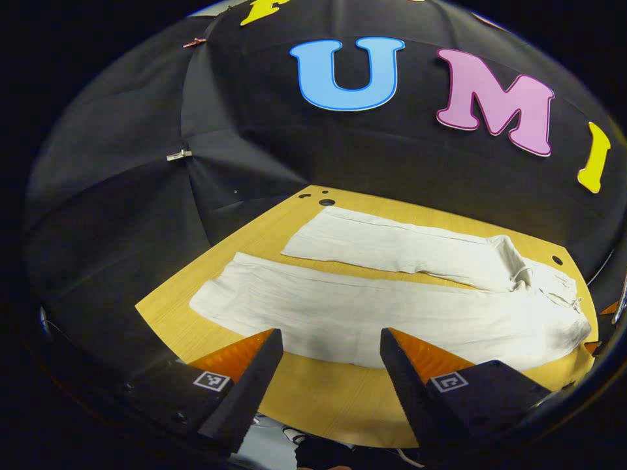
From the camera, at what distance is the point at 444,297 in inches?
11.94

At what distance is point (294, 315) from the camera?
0.302 m

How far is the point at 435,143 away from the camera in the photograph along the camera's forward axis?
0.441 m

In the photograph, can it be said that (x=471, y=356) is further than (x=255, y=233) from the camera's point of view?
No

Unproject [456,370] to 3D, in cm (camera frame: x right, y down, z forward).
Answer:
(7.0, 7.8, 6.5)

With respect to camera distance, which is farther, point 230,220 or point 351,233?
point 230,220

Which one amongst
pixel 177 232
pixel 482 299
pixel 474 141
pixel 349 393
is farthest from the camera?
pixel 177 232

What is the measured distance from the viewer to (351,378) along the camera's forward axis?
0.672 ft

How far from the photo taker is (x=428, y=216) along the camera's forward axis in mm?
584

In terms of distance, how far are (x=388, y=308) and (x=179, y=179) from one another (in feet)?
2.815

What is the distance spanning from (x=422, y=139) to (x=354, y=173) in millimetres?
271

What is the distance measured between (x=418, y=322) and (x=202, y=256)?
0.470 m

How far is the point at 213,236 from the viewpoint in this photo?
86.0 centimetres

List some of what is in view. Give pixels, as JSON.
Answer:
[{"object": "wooden table", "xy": [320, 398]}, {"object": "gathered waist", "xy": [558, 307]}]

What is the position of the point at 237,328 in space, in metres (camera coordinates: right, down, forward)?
(-0.122, 0.164, 0.281)

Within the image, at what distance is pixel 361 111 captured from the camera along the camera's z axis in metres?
0.469

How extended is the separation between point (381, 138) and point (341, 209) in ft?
0.884

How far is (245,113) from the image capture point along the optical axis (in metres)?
0.622
